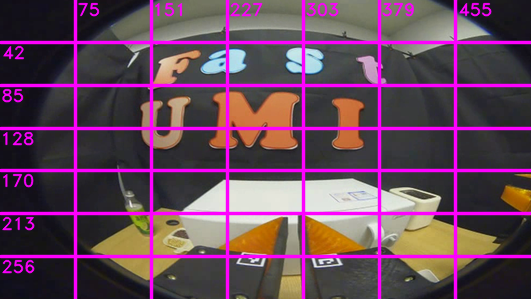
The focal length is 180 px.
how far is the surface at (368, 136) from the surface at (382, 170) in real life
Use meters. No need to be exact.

0.23 m

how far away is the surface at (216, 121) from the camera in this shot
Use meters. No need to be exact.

0.78 m

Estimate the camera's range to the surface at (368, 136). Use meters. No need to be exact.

0.77 m

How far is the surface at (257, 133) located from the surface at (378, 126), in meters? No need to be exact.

0.65 m

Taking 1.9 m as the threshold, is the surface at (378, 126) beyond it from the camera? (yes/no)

no

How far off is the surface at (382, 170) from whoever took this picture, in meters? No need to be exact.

0.77 m

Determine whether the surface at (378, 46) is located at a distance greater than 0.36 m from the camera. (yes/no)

yes

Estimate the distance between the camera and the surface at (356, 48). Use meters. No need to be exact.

0.84 m

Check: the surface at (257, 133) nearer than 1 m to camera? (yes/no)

yes

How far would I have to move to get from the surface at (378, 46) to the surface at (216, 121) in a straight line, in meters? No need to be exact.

1.23 m

